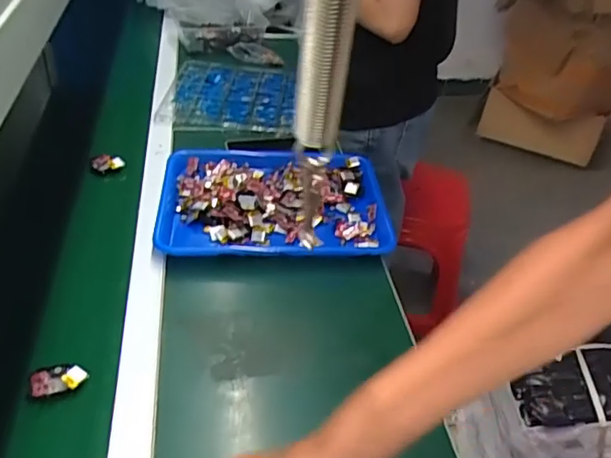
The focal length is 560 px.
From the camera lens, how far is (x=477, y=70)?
2.550m

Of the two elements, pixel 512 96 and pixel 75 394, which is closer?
pixel 75 394

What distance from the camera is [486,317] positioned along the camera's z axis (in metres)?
0.381

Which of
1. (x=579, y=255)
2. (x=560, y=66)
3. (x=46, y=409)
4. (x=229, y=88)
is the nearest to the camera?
(x=579, y=255)

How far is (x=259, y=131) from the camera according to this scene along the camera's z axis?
1031 millimetres

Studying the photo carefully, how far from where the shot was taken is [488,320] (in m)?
0.380

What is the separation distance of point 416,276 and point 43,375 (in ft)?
4.115

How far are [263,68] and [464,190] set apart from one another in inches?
25.55

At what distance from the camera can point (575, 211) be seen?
2.319 m

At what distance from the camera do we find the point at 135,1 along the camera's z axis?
1419 millimetres

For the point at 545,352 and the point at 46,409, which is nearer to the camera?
the point at 545,352

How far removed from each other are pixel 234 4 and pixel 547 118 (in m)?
1.463

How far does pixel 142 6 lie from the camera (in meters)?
1.418

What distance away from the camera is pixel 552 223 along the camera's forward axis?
2.321 meters

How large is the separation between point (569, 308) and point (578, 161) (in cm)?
226.6

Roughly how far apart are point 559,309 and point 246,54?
102.1 cm

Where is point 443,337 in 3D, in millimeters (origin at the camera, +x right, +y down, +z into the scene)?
(95, 74, 383)

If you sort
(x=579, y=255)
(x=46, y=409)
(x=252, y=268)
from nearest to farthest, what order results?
(x=579, y=255) < (x=46, y=409) < (x=252, y=268)

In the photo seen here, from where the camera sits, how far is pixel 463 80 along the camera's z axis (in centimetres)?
261.3

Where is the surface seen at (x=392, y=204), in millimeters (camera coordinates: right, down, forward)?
(167, -47, 1066)

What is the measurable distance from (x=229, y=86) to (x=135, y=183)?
346mm

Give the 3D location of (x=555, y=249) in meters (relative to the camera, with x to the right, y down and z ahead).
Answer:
(0.172, 0.014, 0.380)

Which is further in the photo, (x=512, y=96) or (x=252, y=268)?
(x=512, y=96)
